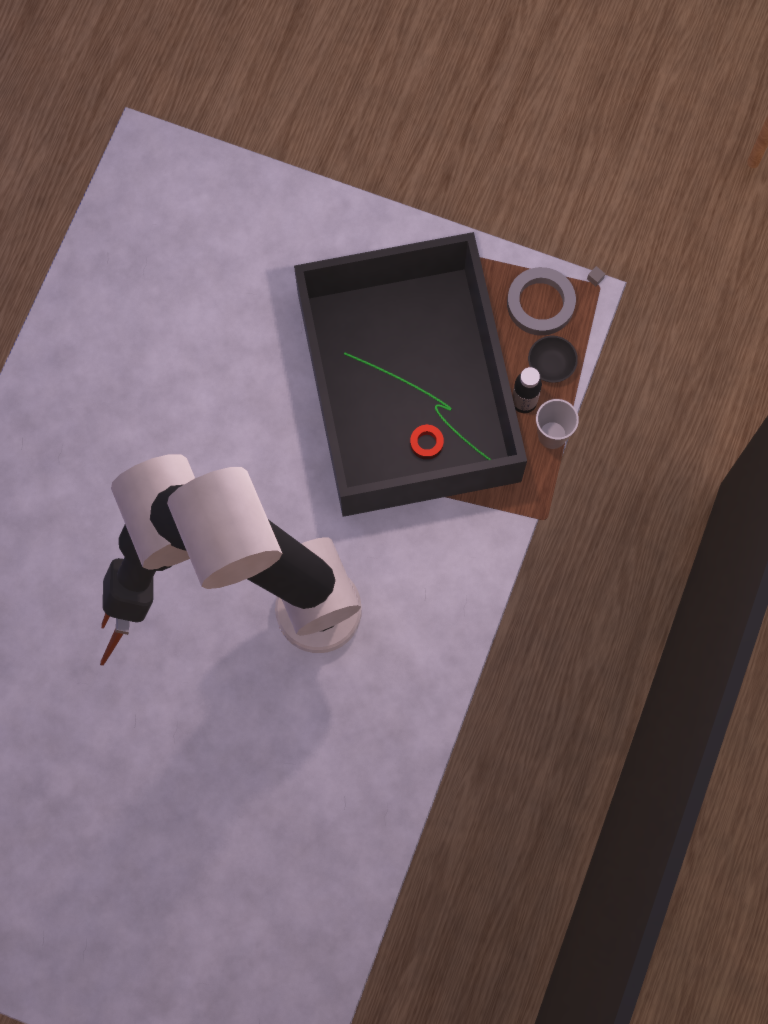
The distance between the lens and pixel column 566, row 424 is 2.8 metres.
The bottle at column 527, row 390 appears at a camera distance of 2.7 metres.
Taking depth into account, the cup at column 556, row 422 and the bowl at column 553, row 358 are 0.1 metres apart.
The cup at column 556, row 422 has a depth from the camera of 2.8 metres.
